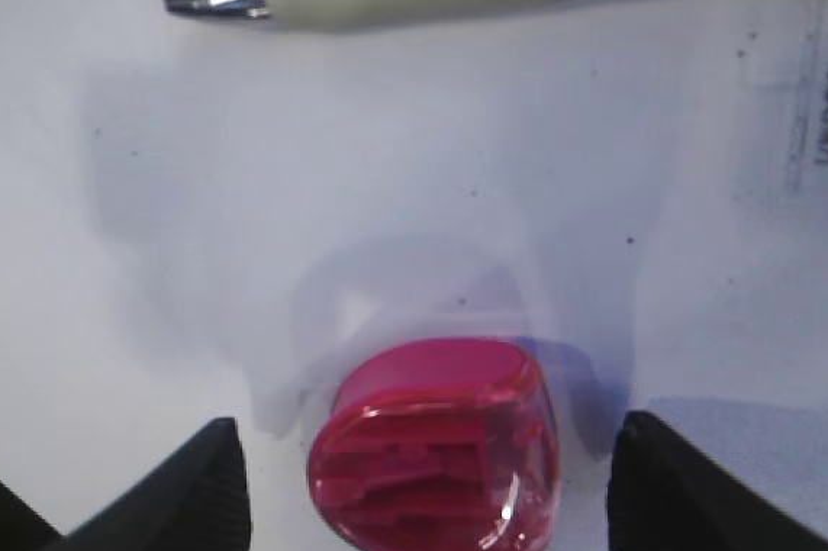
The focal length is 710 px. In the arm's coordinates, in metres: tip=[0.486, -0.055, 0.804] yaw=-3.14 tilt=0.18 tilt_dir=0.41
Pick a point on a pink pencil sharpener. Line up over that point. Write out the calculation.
Pink pencil sharpener: at (435, 454)
Spot straight below the gripper: (423, 434)
Offset right in the image ≈ 0.003 m
Offset up in the image ≈ 0.003 m
Image right, in the arm's axes = (cos(yaw), sin(yaw)) = (cos(-3.14), sin(-3.14)) = (-1.000, -0.002)
Image up, in the arm's axes = (-sin(yaw), cos(yaw)) = (0.002, -1.000)
Move = offset right × image right + offset up × image up = 0.003 × (-1.000, -0.002) + 0.003 × (0.002, -1.000) = (-0.003, -0.003) m
Goal = tip + move = (0.486, -0.055) + (-0.003, -0.003) = (0.483, -0.058) m
Distance to move = √((-0.003)² + (-0.003)²) = 0.004 m
Lined up before the move (within 0.02 m)? 0.004 < 0.02, so yes
